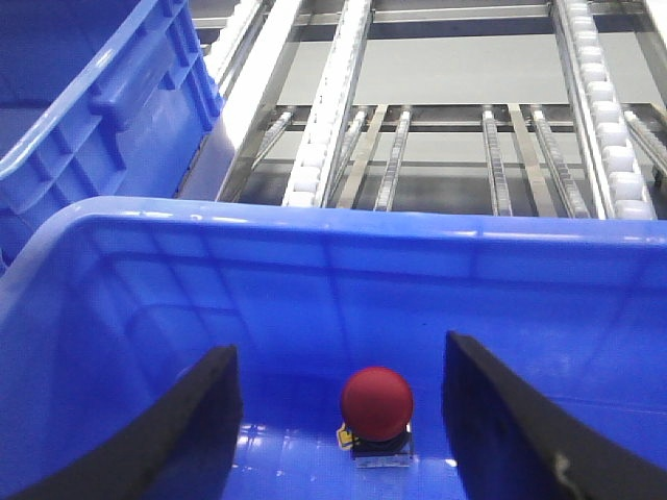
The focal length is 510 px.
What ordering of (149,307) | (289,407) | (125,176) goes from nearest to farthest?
(149,307) < (289,407) < (125,176)

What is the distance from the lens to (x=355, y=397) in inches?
10.70

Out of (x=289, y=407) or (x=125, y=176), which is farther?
(x=125, y=176)

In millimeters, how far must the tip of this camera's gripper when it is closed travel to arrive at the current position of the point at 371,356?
211

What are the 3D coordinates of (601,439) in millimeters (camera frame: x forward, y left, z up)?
(74, -39, -29)

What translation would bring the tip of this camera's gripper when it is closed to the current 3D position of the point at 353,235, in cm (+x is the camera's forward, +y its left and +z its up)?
(12.3, -0.8, 3.3)

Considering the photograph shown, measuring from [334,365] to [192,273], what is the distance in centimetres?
11.5

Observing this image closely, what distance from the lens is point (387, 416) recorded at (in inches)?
10.41

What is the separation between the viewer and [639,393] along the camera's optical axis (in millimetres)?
303

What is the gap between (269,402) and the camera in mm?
353

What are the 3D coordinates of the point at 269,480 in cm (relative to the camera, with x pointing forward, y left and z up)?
(32.3, 3.8, -15.1)

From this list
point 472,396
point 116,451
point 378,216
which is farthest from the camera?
point 378,216

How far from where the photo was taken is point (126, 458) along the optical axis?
0.236 ft

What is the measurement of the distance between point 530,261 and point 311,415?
0.19 m

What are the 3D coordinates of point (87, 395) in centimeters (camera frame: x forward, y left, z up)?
(28.5, 13.4, -8.6)

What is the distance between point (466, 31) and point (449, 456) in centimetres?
69.5

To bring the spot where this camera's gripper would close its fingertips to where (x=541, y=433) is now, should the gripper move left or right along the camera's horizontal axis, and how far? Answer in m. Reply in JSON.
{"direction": "right", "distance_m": 0.028}

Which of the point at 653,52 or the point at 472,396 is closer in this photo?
the point at 472,396

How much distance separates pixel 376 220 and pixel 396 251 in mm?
18

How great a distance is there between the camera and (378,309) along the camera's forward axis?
28.2 centimetres

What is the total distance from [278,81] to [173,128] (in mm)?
210

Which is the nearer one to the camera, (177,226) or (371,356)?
(177,226)

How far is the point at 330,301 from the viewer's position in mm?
283

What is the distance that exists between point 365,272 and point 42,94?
534 mm

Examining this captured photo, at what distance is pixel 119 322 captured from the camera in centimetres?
30.6

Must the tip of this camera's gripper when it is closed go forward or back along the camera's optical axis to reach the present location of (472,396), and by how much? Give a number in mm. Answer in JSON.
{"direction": "back", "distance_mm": 22}

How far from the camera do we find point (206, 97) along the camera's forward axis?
550 mm
